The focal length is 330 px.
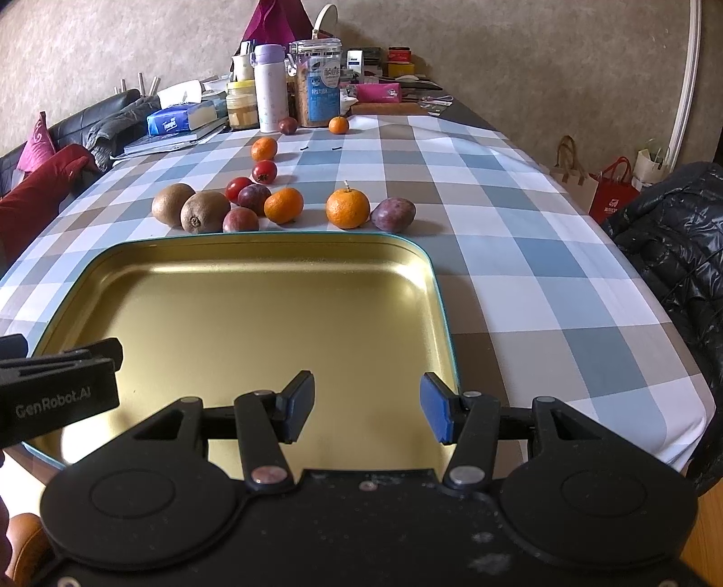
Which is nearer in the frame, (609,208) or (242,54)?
(242,54)

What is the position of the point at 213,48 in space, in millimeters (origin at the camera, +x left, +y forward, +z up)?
(828, 1279, 1309)

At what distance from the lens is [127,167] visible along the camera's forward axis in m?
0.544

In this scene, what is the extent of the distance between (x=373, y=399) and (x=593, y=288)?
9.11 inches

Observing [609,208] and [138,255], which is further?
[609,208]

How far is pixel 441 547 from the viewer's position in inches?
1.56

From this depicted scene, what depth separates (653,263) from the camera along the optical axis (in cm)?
54.1

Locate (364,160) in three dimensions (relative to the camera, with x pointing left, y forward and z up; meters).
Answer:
(0.008, 0.469, 0.199)

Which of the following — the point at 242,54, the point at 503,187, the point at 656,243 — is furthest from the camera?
the point at 242,54

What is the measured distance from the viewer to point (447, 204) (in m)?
0.370

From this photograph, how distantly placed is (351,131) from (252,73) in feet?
1.059

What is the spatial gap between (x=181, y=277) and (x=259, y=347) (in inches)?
4.53

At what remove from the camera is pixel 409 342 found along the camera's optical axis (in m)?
0.223

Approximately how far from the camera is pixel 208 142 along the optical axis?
600mm

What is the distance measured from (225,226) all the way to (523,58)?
1833 millimetres

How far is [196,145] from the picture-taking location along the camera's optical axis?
593 mm

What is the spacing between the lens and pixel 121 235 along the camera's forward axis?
33.6 centimetres
